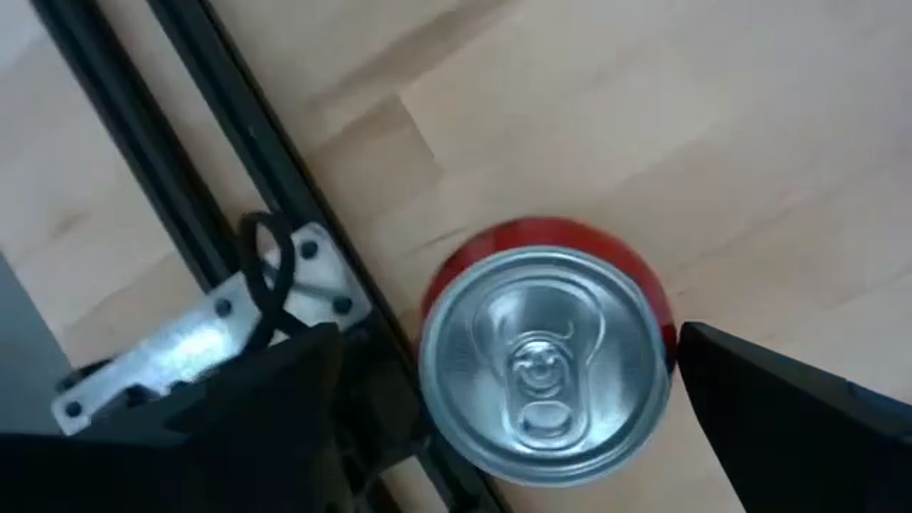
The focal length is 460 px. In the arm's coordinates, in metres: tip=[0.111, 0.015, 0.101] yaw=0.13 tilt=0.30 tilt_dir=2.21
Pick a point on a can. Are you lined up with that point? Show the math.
Can: pixel (549, 337)
Spot straight below the gripper: (502, 342)
Gap right in the picture ≈ 0.010 m
Gap up in the picture ≈ 0.003 m
Picture right, in the arm's axes = (cos(yaw), sin(yaw)) = (cos(0.13), sin(0.13)) = (0.992, 0.130)
Picture up, in the arm's axes = (-sin(yaw), cos(yaw)) = (-0.130, 0.992)
Move = gap right · picture right + gap up · picture up = 0.010 · (0.992, 0.130) + 0.003 · (-0.130, 0.992) = (0.010, 0.004) m
Target = tip + move = (0.111, 0.015) + (0.010, 0.004) = (0.121, 0.019) m
Length of the move = √(0.010² + 0.004²) = 0.011 m
Lined up (within 0.02 m)? 0.011 < 0.02, so yes
